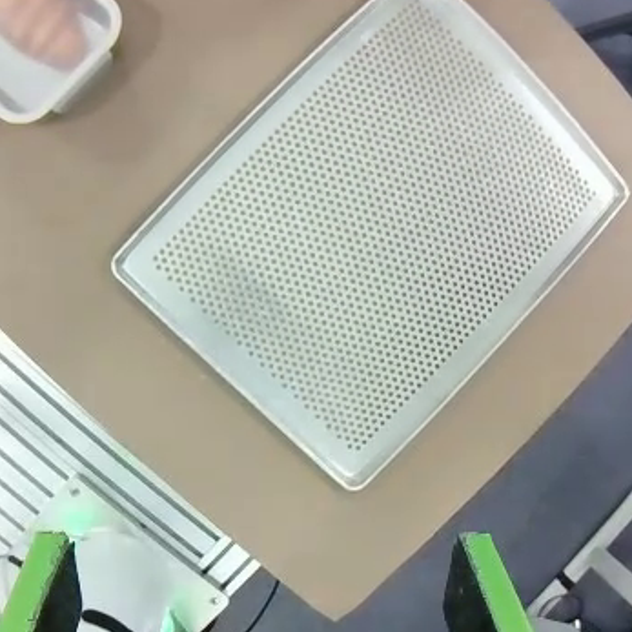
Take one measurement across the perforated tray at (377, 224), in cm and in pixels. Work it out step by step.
Physical span ≈ 30.7 cm
Opposite edges: (257, 107), (500, 341)
Span in the image = √((500 - 257)² + (341 - 107)²) = 337 px
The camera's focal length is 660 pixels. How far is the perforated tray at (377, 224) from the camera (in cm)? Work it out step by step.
Distance from the camera = focal length · physical span / span in the image = 660 · 30.7 / 337 = 60.1 cm
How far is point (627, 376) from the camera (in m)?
1.522
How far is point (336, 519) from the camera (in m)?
0.616
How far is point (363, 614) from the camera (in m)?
1.598
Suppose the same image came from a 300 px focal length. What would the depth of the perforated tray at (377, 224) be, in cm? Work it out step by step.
Distance from the camera = focal length · physical span / span in the image = 300 · 30.7 / 337 = 27.3 cm
